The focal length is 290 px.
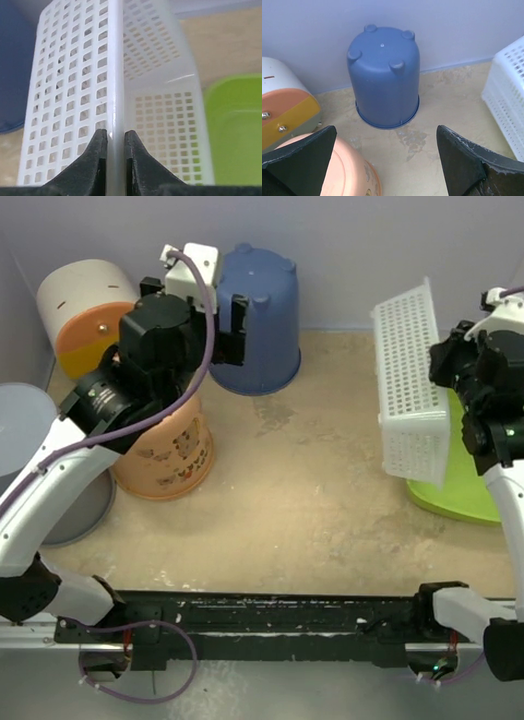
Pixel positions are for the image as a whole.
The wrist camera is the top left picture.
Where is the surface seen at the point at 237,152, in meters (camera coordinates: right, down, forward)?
(0.170, 0.087, 0.465)

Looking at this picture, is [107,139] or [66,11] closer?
[107,139]

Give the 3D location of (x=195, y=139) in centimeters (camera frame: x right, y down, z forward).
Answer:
(6.5, 4.2, 29.4)

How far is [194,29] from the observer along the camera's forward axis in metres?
0.597

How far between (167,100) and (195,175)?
88 millimetres

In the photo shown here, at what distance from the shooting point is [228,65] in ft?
1.791

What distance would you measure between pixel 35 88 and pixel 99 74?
7.7cm

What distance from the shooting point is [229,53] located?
0.558m

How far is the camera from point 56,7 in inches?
9.63

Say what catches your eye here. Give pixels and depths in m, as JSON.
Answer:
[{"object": "basket", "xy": [78, 94], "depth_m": 0.178}]

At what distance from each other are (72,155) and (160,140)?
15.1cm

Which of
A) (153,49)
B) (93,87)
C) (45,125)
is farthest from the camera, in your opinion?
(153,49)

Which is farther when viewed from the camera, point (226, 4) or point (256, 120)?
point (226, 4)

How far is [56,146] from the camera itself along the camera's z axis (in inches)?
7.00

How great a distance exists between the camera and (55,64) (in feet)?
0.688

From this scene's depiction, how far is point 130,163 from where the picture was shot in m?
0.098

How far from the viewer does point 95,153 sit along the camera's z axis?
0.346 feet

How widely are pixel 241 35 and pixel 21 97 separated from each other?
433 mm
